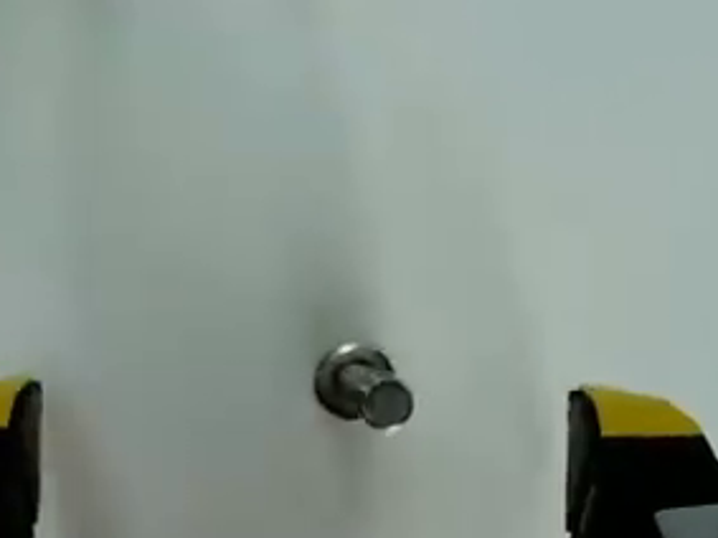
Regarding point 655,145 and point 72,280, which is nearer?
point 72,280

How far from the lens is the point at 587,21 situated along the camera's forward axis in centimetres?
17.1

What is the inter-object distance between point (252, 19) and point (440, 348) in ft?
0.382

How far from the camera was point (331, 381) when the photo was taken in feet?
0.469

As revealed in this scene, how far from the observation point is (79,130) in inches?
5.69

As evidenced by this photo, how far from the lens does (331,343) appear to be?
0.479 ft

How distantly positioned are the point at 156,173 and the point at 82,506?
10.2cm

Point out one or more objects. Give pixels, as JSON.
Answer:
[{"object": "small slim steel bolt", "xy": [361, 389]}]

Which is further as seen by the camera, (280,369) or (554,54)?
(554,54)

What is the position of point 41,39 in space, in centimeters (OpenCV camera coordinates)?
(-10.7, -7.4, 14.6)

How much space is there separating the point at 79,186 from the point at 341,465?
0.361 feet

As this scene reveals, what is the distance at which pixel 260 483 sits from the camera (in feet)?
0.455

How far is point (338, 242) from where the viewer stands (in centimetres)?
15.0

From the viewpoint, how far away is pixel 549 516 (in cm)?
14.6

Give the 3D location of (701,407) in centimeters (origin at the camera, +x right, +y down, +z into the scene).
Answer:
(12.0, 5.4, 15.7)

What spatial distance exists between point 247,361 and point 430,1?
0.422ft

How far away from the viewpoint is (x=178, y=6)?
0.153 metres
